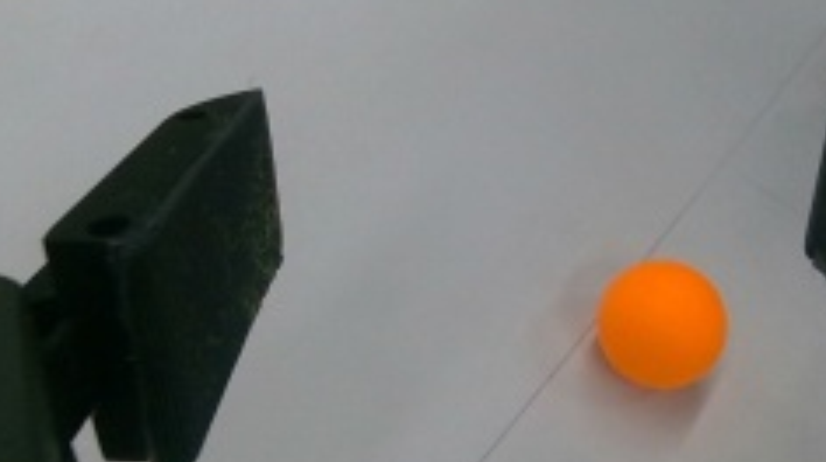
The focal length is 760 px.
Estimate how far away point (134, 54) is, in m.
0.304
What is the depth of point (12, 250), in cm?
24.2
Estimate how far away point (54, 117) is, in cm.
27.8
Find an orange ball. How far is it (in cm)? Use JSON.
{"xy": [663, 323], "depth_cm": 22.4}
